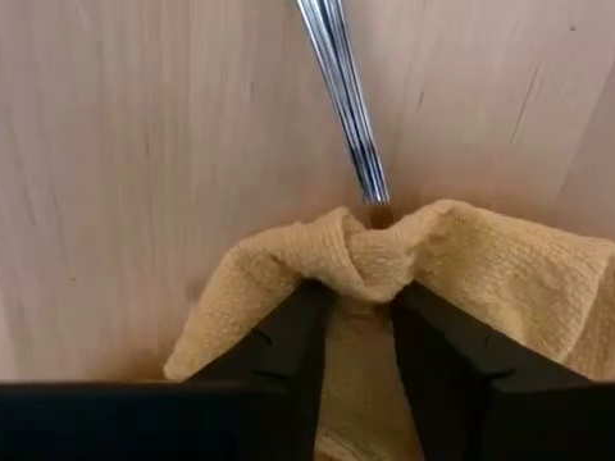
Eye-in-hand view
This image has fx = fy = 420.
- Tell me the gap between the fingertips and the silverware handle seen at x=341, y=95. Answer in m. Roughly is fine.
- 0.05 m
